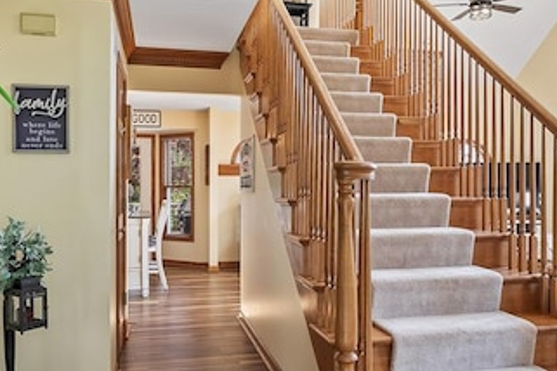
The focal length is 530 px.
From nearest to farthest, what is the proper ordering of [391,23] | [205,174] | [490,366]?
[490,366] < [391,23] < [205,174]

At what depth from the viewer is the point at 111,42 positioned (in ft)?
10.4

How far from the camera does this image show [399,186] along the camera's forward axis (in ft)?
11.5

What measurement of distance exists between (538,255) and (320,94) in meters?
1.54

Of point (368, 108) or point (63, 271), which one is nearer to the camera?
point (63, 271)

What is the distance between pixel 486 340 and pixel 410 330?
37 centimetres

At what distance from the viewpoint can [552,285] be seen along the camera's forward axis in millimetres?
2743

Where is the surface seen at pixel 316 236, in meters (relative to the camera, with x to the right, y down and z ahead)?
(0.19, 0.26, 2.65)

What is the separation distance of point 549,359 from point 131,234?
4.69 metres

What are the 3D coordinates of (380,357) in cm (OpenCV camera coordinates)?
(46, 78, 237)

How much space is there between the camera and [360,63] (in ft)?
15.5

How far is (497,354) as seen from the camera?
2448 mm

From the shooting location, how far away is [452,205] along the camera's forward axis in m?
3.43

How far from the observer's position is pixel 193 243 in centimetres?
861

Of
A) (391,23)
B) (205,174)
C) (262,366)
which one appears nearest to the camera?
(262,366)

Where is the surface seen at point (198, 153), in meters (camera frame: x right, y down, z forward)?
(-1.30, -0.52, 8.65)

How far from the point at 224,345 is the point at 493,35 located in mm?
6740

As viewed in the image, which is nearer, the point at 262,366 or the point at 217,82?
the point at 262,366

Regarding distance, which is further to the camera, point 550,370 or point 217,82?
point 217,82

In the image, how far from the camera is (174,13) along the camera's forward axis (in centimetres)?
372

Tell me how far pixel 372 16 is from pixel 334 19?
100 cm

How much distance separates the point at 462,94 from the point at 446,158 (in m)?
0.47

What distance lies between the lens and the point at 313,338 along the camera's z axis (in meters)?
2.53
